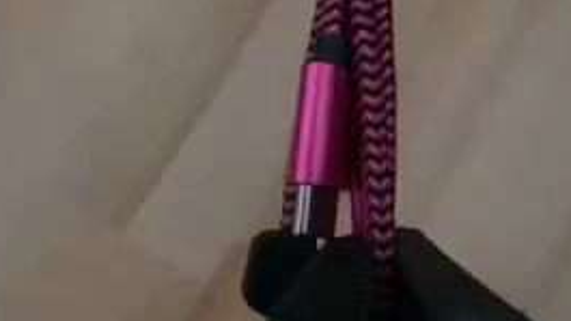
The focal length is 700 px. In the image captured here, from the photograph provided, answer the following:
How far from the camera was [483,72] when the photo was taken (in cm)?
15.5

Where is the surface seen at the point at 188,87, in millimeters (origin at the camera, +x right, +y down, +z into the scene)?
(-21, -16, 155)

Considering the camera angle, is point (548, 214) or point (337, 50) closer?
point (337, 50)

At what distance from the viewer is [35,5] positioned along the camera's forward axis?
156 mm

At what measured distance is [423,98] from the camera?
15.4 centimetres

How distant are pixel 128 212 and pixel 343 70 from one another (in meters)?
0.069

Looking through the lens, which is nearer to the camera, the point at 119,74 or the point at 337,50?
the point at 337,50

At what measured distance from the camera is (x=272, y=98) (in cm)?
15.4

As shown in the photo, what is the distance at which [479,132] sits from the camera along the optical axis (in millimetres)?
153

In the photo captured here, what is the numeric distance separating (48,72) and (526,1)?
0.356ft

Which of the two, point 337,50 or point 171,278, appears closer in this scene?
point 337,50

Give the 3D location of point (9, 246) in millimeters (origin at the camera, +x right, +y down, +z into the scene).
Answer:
(-58, 18, 151)

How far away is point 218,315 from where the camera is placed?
150mm

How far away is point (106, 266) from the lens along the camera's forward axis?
15.1 cm

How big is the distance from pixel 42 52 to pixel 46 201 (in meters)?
0.033

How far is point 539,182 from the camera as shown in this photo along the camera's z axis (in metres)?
0.152

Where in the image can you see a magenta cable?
(350, 35)
